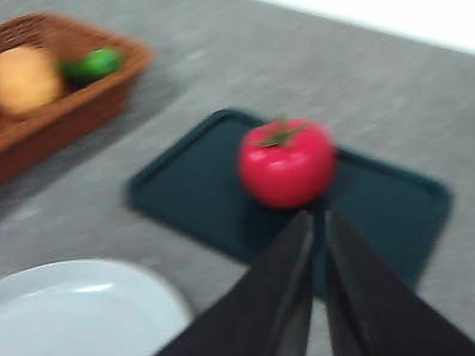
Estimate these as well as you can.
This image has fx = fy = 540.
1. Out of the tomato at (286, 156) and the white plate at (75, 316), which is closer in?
The white plate, it seems.
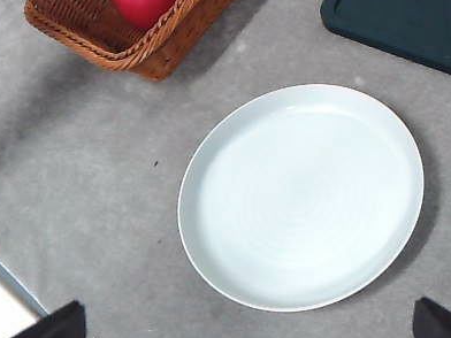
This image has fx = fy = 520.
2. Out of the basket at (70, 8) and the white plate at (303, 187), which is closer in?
The white plate, it seems.
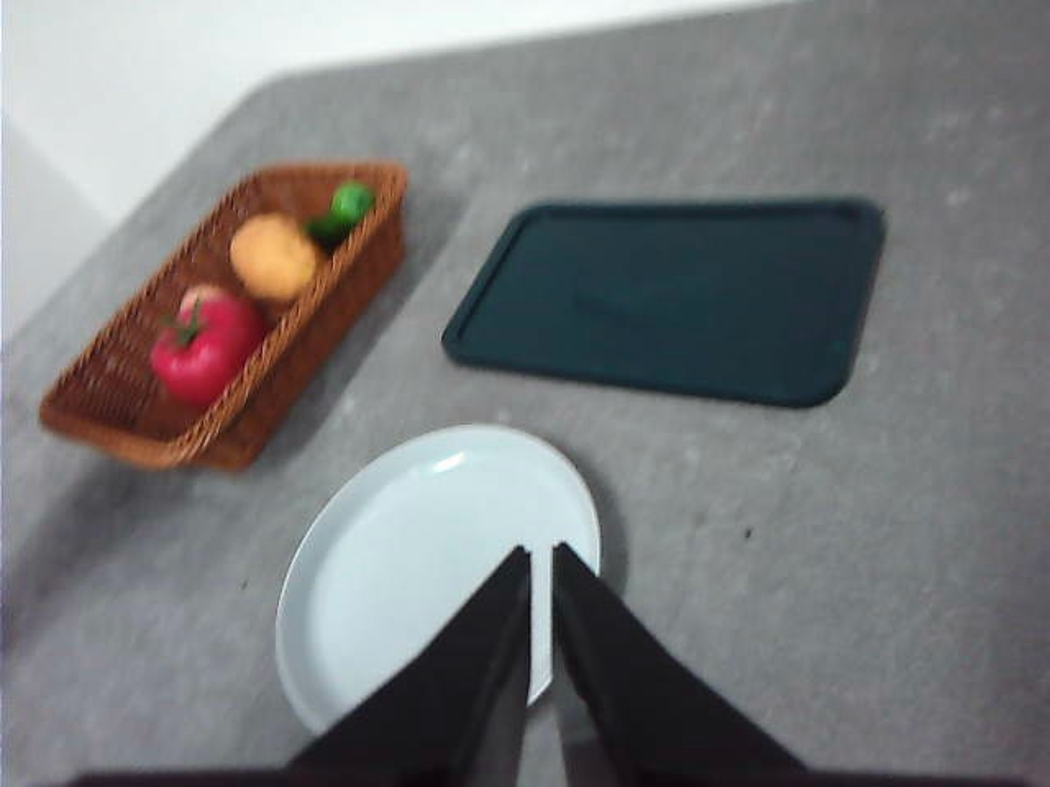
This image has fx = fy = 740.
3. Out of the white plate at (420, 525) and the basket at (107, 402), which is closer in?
The white plate, it seems.
